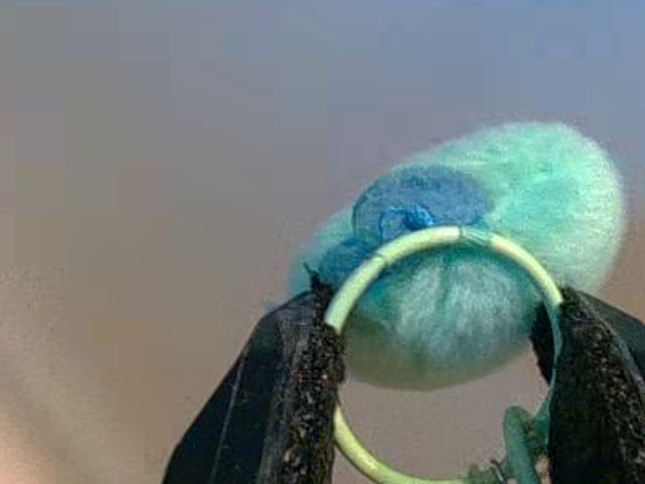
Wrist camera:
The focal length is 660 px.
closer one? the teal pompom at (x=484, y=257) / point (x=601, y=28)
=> The teal pompom at (x=484, y=257).
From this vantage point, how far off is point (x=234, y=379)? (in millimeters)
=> Around 87 mm.
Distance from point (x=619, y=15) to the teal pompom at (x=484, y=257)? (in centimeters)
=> Around 9.4 cm.
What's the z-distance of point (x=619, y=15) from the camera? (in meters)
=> Around 0.158 m.
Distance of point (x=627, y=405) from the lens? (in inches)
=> Around 3.0 in.
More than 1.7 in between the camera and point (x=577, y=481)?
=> Yep.
